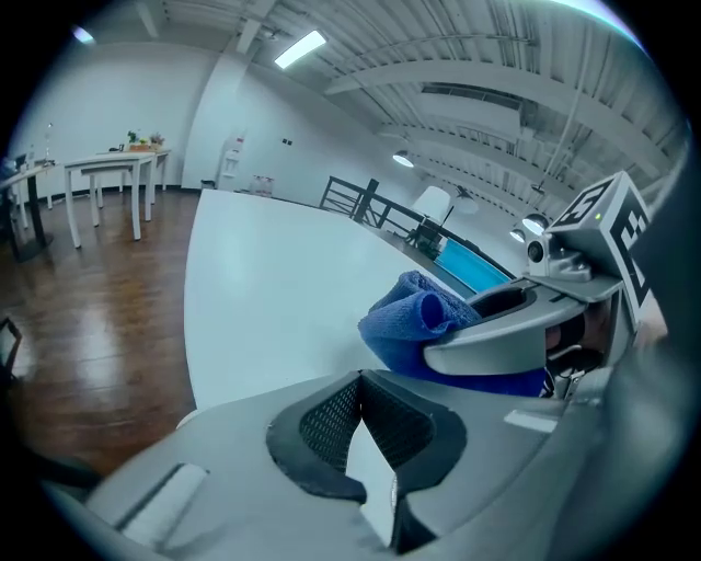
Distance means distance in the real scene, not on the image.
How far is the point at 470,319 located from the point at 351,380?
87 mm

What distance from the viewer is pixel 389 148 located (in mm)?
3685

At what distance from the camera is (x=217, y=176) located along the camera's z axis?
209.9cm

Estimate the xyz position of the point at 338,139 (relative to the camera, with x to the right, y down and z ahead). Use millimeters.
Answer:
(-313, -3186, 2984)

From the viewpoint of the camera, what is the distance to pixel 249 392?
0.279ft

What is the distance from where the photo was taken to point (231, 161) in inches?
80.65

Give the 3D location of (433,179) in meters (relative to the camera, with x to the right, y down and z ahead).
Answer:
(2.406, -3.126, 4.204)

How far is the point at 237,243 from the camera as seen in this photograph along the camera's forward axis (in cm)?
20.8

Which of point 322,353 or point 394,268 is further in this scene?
point 394,268

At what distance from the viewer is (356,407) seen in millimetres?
92

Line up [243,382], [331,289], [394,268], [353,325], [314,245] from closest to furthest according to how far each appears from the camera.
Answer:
[243,382] < [353,325] < [331,289] < [314,245] < [394,268]

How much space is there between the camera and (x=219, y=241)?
19.3 centimetres

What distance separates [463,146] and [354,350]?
381.1 centimetres

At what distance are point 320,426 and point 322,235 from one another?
15.11 inches

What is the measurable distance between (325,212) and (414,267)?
427 millimetres

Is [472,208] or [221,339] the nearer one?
[221,339]

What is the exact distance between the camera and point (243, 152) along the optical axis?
86.66 inches

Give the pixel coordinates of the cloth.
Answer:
(422, 319)
